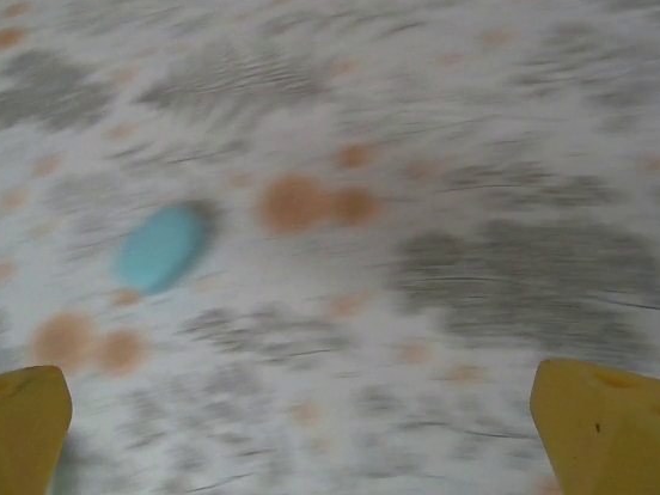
<question>Relative to my gripper, is the floral cloth located at (x=417, y=135) on the left or the right?</question>
<answer>Right.</answer>
<question>Along the gripper's forward direction, how far do the fingertips have left to the floral cloth located at (x=417, y=135)?</question>
<answer>0.246m.</answer>
